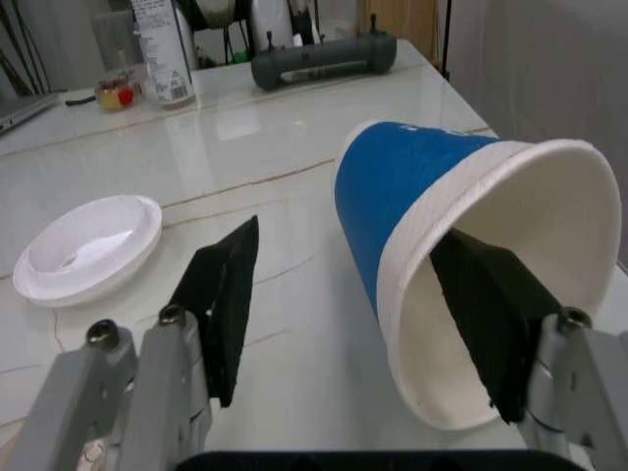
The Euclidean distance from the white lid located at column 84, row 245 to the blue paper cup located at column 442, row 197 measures 259 mm.
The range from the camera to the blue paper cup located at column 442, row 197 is 111 mm.
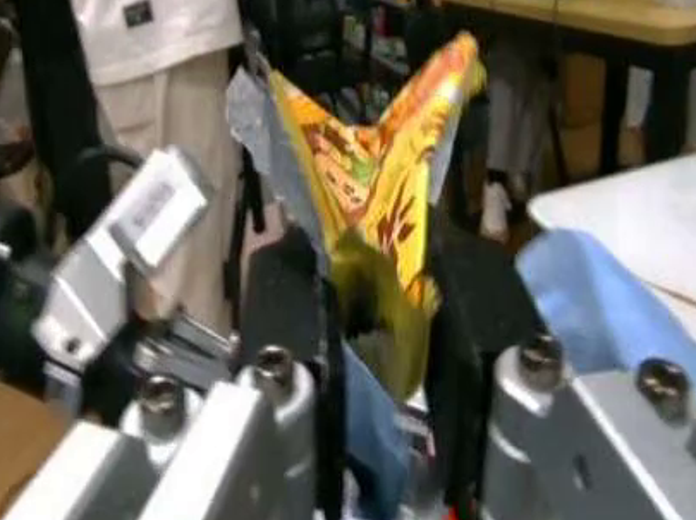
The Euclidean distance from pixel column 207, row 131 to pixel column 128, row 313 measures 872 mm.
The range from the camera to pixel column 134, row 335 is 231 mm.
